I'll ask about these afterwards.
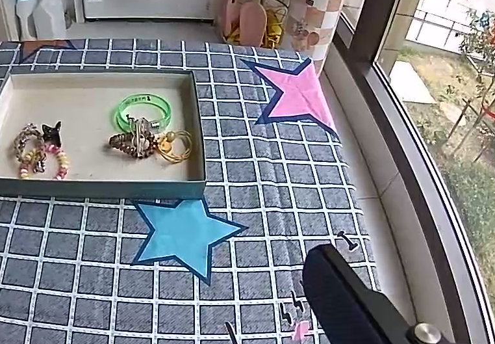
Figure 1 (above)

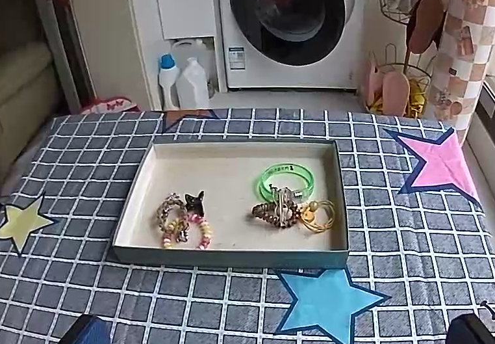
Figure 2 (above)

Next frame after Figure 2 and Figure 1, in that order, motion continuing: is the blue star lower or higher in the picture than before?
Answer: higher
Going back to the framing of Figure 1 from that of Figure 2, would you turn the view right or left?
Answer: right
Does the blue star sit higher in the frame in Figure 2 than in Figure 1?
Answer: no
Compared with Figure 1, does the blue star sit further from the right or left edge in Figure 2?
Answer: left
